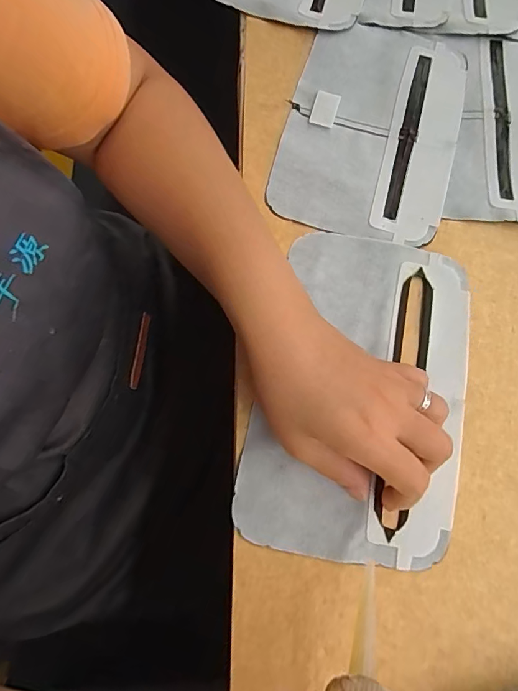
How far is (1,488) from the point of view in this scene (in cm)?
35.7

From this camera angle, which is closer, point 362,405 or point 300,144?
point 362,405

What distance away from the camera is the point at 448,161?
11.44 inches

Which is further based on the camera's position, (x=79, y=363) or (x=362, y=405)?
(x=79, y=363)

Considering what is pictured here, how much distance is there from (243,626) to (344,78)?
376mm

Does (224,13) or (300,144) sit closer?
(300,144)

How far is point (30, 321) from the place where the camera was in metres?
0.25

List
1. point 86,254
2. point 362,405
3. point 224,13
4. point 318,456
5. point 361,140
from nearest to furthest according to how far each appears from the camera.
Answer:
point 362,405 < point 318,456 < point 86,254 < point 361,140 < point 224,13

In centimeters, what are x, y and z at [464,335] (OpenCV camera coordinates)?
(14.2, -0.8, 27.4)

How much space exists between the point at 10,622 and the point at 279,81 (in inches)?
19.53

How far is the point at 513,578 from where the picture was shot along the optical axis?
10.03 inches

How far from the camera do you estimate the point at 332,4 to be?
0.32 m

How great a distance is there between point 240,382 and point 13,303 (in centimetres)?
12.7

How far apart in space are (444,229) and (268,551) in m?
0.24

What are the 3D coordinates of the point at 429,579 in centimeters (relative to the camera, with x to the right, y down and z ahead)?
(10.3, 13.2, 26.1)

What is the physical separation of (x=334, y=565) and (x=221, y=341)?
0.26 metres

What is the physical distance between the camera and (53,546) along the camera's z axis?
0.45 metres

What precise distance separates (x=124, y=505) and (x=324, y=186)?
0.33 m

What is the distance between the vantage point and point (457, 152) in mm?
291

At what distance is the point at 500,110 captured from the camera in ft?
0.96

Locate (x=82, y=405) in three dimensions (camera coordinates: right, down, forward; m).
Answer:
(-0.126, 0.039, 0.364)

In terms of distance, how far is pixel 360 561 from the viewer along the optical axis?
263mm

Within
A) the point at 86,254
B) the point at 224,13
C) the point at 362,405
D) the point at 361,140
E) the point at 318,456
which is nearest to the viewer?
the point at 362,405
